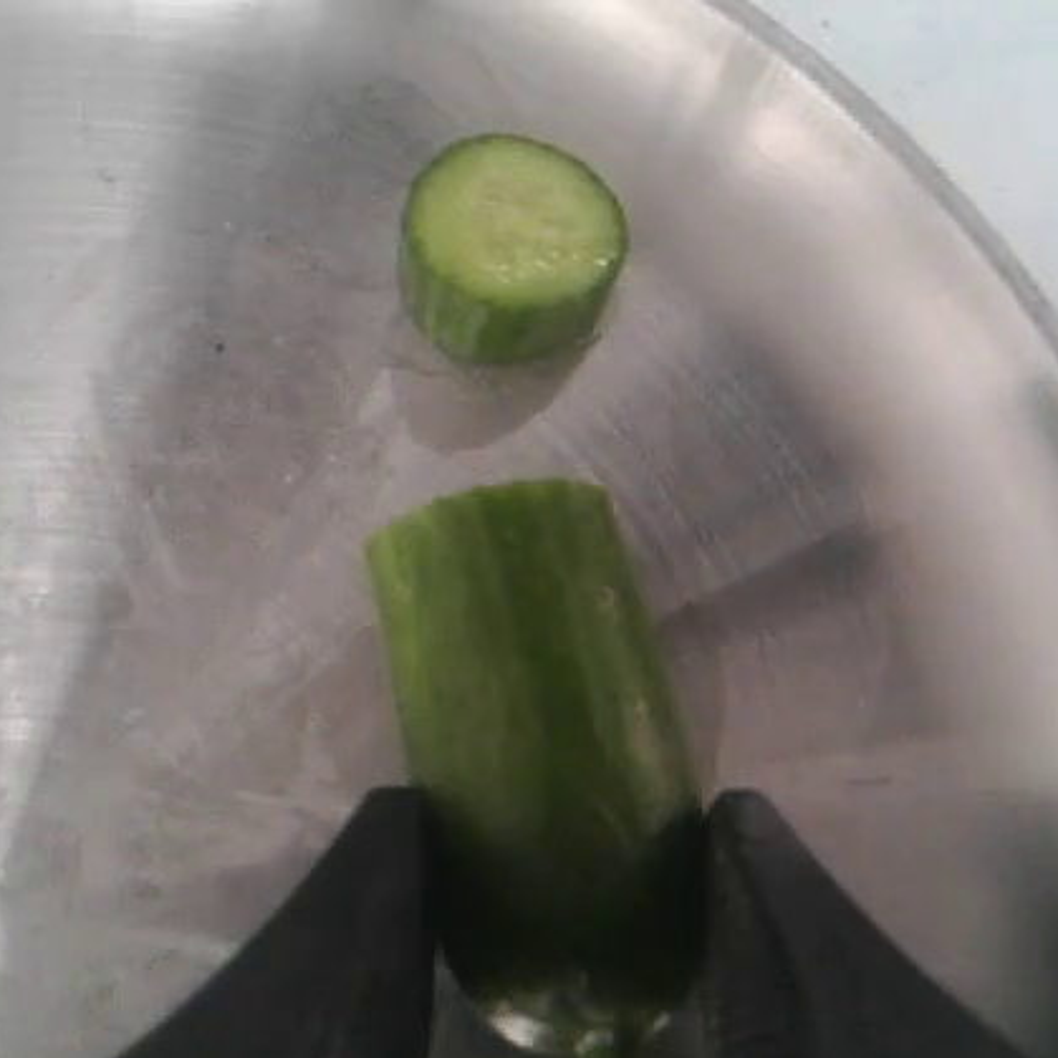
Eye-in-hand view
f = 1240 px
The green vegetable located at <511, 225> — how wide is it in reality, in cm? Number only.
2.6
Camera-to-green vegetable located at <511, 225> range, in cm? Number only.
14.5
